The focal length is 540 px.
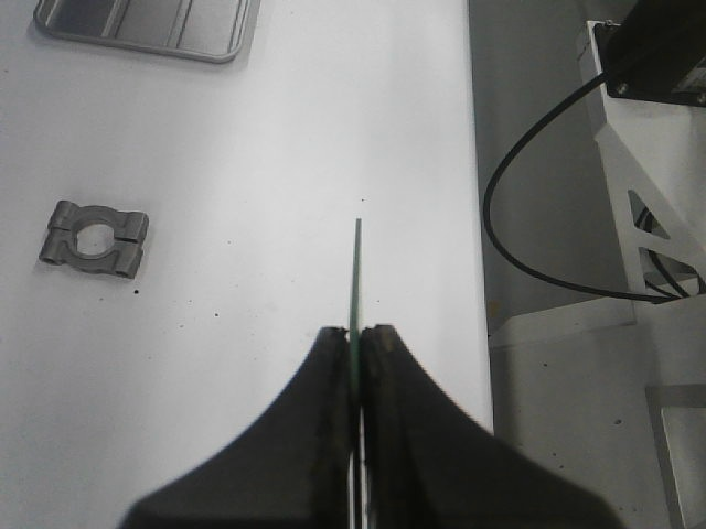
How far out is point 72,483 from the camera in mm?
272

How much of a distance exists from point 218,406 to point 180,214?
0.403 ft

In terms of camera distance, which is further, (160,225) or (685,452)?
(685,452)

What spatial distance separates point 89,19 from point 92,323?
23.4 centimetres

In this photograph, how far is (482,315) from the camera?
0.34 meters

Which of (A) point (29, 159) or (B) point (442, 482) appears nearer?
(B) point (442, 482)

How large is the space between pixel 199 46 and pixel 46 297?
209 mm

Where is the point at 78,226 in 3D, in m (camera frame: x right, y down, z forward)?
(-0.163, -0.008, 0.323)

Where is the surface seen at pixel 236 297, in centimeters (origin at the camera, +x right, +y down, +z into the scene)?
(-7.1, 3.4, 32.6)

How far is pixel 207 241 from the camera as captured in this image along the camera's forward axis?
339mm

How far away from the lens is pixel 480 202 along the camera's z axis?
1.264 ft

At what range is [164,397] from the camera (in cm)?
29.5

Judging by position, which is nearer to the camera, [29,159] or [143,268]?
[143,268]

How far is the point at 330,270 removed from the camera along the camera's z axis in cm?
34.3

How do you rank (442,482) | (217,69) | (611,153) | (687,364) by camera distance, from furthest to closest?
(687,364)
(611,153)
(217,69)
(442,482)

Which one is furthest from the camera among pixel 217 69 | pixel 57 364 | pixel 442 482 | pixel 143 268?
pixel 217 69

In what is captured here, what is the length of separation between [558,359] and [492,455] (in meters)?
0.69

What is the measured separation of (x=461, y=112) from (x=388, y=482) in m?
0.37

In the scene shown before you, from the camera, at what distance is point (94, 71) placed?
15.11 inches

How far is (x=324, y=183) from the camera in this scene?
371 millimetres

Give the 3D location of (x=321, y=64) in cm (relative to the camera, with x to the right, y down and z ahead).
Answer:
(-2.5, -13.6, 41.9)

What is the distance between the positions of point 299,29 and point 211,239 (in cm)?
19.6

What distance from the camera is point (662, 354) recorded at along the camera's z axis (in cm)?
55.9
